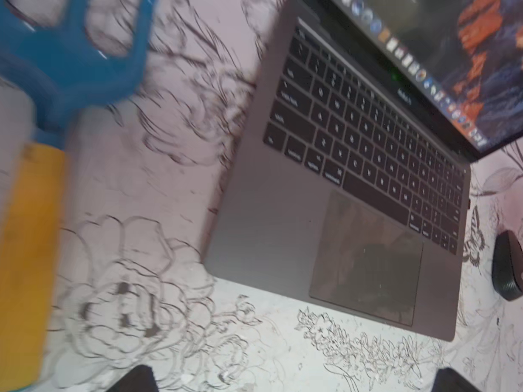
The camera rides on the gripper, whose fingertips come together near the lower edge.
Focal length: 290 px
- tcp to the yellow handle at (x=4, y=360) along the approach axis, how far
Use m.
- 0.019 metres
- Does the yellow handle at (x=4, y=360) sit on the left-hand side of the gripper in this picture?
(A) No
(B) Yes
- B
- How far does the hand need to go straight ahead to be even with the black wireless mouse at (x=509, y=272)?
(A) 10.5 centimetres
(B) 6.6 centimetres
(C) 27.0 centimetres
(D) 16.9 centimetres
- C
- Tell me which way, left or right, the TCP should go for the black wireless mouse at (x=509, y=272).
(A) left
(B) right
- B
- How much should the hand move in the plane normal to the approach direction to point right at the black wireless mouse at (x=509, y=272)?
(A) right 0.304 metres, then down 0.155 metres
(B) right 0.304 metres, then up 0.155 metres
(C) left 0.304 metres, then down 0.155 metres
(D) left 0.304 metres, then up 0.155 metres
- A
